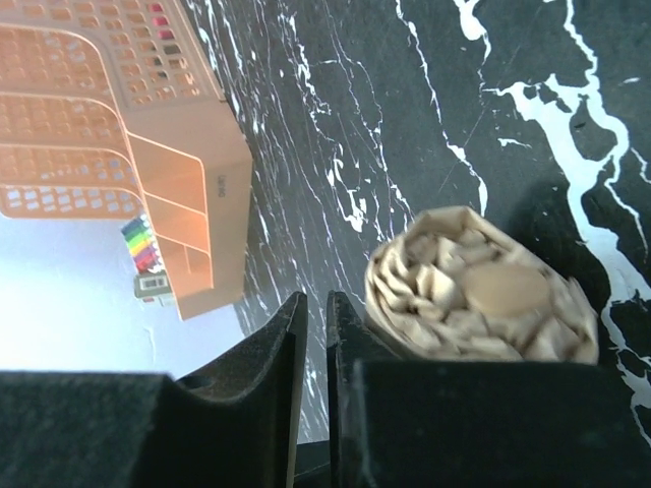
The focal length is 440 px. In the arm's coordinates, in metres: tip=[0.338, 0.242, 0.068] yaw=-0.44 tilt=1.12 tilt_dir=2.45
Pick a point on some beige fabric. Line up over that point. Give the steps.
Beige fabric: at (468, 299)
Going straight down, the gripper lands at: (444, 255)
Offset right in the image ≈ 0.045 m
Offset up in the image ≈ 0.030 m (measured parallel to the ground, though from here the point appears below the landing spot)
Image right, in the arm's axes = (cos(yaw), sin(yaw)) = (cos(-0.44), sin(-0.44)) = (0.905, -0.426)
Image up, in the arm's axes = (-sin(yaw), cos(yaw)) = (0.426, 0.905)
Move = offset right × image right + offset up × image up = 0.045 × (0.905, -0.426) + 0.030 × (0.426, 0.905) = (0.054, 0.008) m
Target = tip + move = (0.338, 0.242) + (0.054, 0.008) = (0.392, 0.250) m
Length of the move = √(0.054² + 0.008²) = 0.055 m
Lined up to begin with (within 0.02 m)? 0.055 ≥ 0.02, so no
